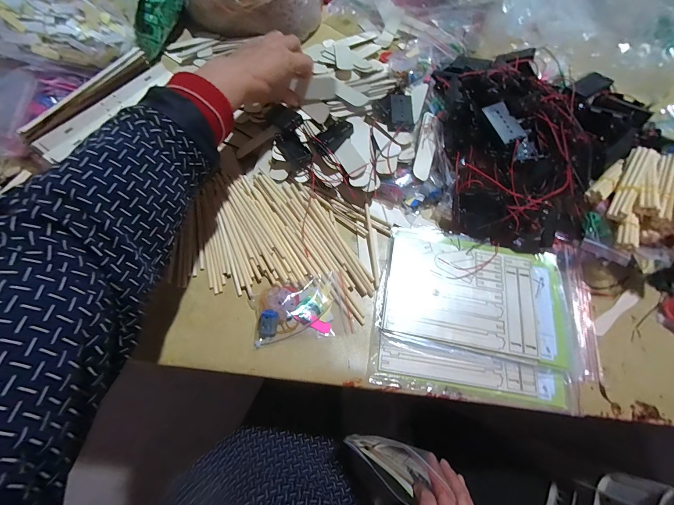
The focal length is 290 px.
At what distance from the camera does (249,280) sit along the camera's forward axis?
36.9 centimetres

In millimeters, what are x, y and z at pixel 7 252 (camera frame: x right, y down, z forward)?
(-208, 0, 181)

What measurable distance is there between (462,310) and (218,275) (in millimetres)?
310

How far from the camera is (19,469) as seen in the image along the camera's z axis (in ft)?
0.491

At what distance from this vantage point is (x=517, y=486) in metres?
0.572

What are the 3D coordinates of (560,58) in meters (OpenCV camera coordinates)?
(0.384, -0.333, 0.493)

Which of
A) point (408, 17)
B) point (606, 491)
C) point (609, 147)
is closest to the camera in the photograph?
point (609, 147)

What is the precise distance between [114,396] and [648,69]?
1325 millimetres

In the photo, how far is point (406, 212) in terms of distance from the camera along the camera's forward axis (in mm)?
411

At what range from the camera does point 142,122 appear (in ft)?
0.836

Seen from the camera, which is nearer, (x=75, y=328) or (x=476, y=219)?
(x=75, y=328)

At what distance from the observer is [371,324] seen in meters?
0.353

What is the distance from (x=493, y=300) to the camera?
0.355 meters

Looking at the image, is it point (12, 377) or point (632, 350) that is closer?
point (12, 377)

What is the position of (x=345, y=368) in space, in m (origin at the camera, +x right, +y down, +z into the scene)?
(0.010, 0.134, 0.333)

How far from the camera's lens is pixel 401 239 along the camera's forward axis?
1.290ft

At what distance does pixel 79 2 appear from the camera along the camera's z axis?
0.392m

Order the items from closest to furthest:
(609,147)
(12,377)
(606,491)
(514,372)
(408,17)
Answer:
(12,377) → (514,372) → (609,147) → (606,491) → (408,17)

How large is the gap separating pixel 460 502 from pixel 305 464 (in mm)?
215

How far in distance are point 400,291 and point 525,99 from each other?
276mm

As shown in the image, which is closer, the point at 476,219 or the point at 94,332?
the point at 94,332

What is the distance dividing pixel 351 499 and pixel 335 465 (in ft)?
0.155

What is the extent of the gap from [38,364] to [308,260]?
25.7 centimetres
